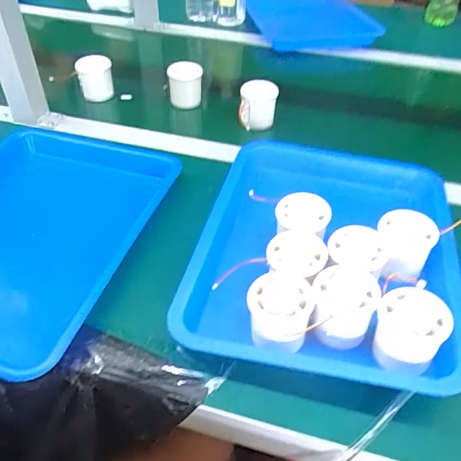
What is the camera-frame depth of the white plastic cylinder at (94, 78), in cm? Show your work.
Opposite edges: (94, 54), (94, 102)
Actual size across the view ≈ 8.2 cm
Size in the image = 102 - 54 = 48 px
Focal length ≈ 450 px
Depth = focal length × actual size / size in the image = 450 × 8.2 / 48 = 76.9 cm
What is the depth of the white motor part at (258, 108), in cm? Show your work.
Opposite edges: (258, 79), (258, 131)
Actual size across the view ≈ 8.2 cm
Size in the image = 131 - 79 = 52 px
Depth = focal length × actual size / size in the image = 450 × 8.2 / 52 = 71.0 cm
